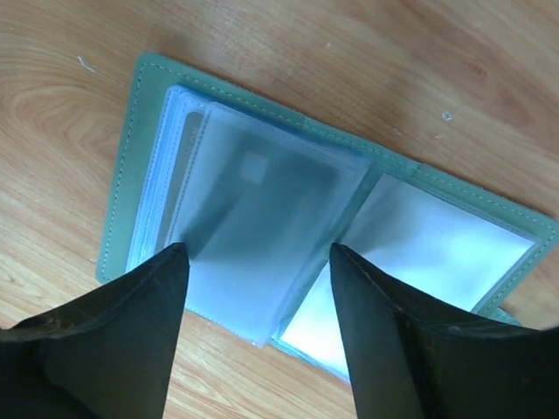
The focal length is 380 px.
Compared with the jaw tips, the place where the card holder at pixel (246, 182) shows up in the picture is higher.
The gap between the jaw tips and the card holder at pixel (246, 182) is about 3.0 cm.
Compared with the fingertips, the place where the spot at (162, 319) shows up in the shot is lower.
